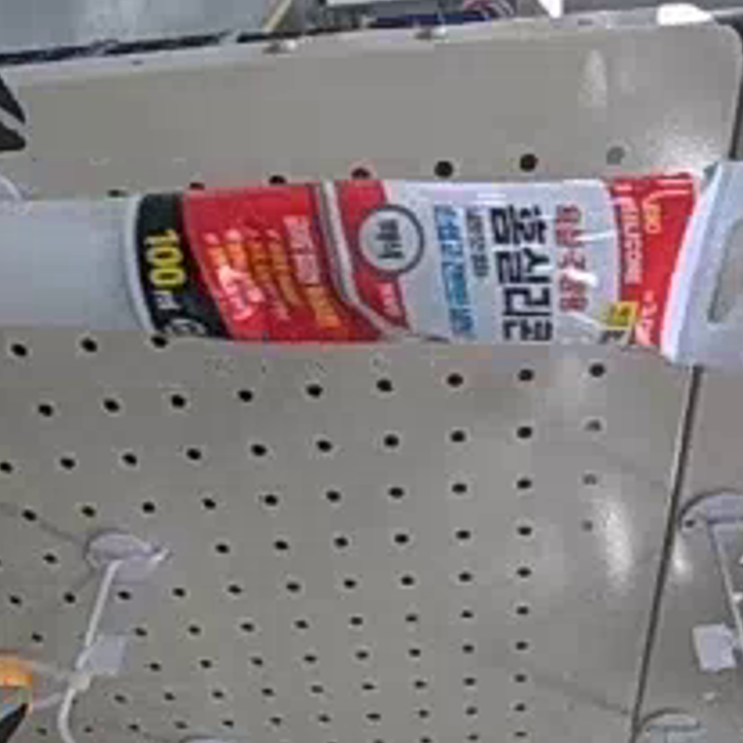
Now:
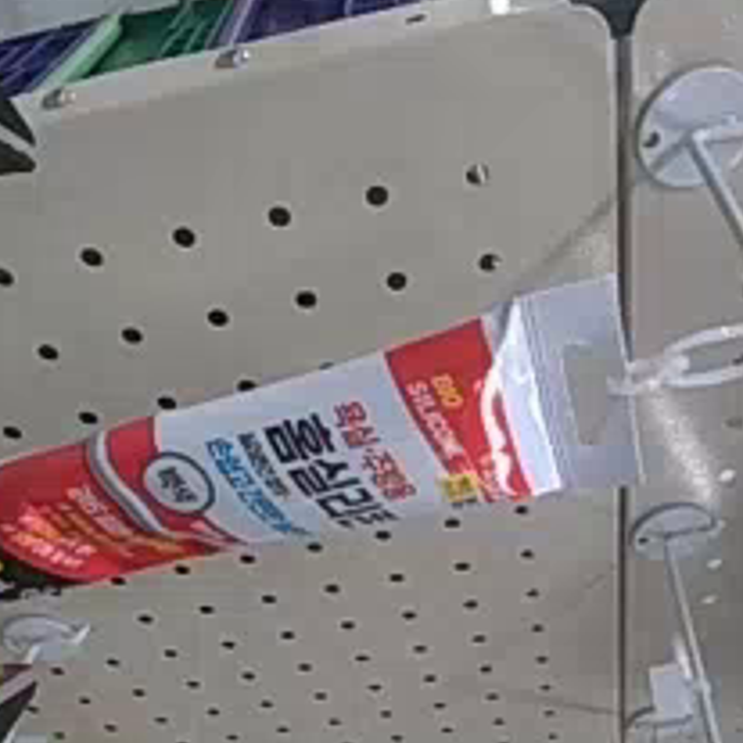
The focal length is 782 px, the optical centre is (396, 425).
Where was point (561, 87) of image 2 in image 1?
[695, 90]
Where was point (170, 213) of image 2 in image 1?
[354, 153]
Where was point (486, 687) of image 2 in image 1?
[517, 666]
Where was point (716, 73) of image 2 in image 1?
out of view
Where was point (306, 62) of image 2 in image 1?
[497, 41]
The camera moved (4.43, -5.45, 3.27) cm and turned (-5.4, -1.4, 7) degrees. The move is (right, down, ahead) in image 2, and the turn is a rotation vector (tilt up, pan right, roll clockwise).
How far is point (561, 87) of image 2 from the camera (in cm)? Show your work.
Match in image 1: (695, 90)
Lens distortion: small
Corrected for the turn = (695, 90) rotated by (5.4, 1.4, -7) degrees = (682, -43)
Parallax in y = -43 - 87 = -130 px
Pixels from centre = -43 - 425 = -468 px
Depth = (focal length · move down - pixels from centre · move ahead) / parallax = (782 · (-5.45) - (-468) · 3.27) / (-130) = (-4261.9 - (-1530.36)) / (-130) = -2731.54 / (-130) = 21.0 cm
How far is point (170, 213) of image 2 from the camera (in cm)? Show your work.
Match in image 1: (354, 153)
Lens distortion: small
Corrected for the turn = (354, 153) rotated by (5.4, 1.4, -7) degrees = (333, 74)
Parallax in x = 333 - 170 = 163 px
Pixels from centre = 333 - 396 = -63 px
Depth = (focal length · move right - pixels from centre · move ahead) / parallax = (782 · 4.43 - (-63) · 3.27) / 163 = (3464.26 - (-206.01)) / 163 = 3670.27 / 163 = 22.5 cm
